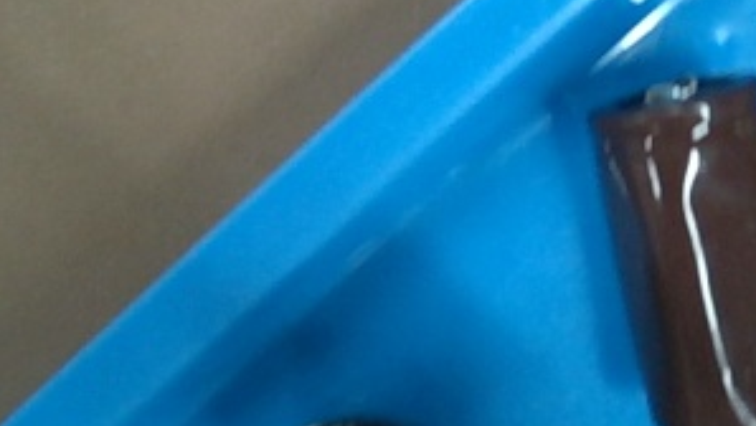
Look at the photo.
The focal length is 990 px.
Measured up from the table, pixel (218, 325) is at 32 millimeters.
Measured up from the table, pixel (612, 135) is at 23 millimeters.
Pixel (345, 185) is 33 millimeters above the table.
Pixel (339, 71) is 0 millimeters above the table.
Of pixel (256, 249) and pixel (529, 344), pixel (256, 249) is higher.
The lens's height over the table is 187 millimeters.
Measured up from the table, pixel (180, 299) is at 32 millimeters.
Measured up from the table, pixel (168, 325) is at 32 millimeters.
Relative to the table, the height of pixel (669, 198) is 28 millimeters.
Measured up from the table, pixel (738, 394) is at 28 millimeters.
